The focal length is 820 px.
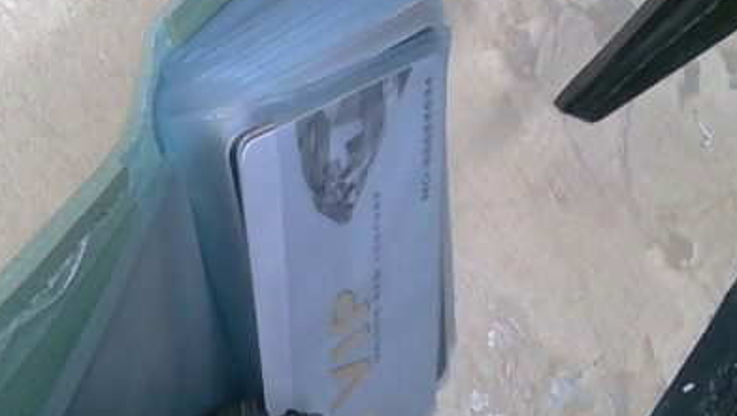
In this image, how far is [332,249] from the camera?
0.14 m

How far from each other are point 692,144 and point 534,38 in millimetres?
69

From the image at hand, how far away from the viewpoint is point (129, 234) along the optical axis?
0.11 meters

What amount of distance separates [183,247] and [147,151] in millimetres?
15

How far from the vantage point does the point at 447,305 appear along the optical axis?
7.21 inches

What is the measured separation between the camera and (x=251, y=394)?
0.451ft

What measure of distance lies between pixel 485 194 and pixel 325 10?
0.11 meters

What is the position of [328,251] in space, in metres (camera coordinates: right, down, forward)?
(-0.007, 0.008, 0.140)

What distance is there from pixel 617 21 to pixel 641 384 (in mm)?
119

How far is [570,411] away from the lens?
22.8cm

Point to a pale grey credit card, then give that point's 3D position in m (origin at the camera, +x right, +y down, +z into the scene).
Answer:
[347, 260], at (-0.004, 0.010, 0.145)

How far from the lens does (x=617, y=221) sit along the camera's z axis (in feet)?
0.84

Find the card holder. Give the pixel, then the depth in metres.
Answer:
[55, 336], 0.102 metres

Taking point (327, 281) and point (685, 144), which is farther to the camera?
point (685, 144)

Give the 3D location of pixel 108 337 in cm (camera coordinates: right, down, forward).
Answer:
(-3.6, 1.8, 11.0)

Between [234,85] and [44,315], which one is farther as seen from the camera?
[234,85]

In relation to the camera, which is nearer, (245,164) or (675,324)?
(245,164)

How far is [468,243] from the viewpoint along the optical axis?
0.745ft

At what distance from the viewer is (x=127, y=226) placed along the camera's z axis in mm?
114
